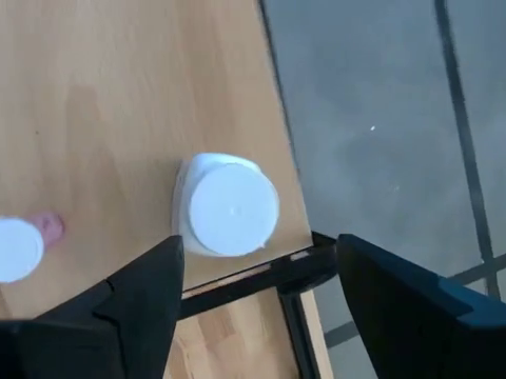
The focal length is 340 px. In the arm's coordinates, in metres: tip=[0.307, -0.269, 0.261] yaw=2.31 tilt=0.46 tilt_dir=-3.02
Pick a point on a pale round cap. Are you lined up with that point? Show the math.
Pale round cap: at (7, 242)
Where the gripper would land: (236, 235)
Gap right in the image ≈ -0.092 m
Gap up in the image ≈ -0.003 m
Image right, in the arm's axes = (cos(yaw), sin(yaw)) = (cos(2.31), sin(2.31)) = (-0.674, 0.739)
Image up, in the arm's axes = (-sin(yaw), cos(yaw)) = (-0.739, -0.674)
Move = gap right * image right + gap up * image up = -0.092 * (-0.674, 0.739) + (-0.003) * (-0.739, -0.674) = (0.064, -0.066) m
Goal = tip + move = (0.307, -0.269) + (0.064, -0.066) = (0.371, -0.335) m
Length of the move = sqrt(0.064^2 + (-0.066)^2) = 0.092 m
Lined up (within 0.02 m)? 0.092 >= 0.02, so no
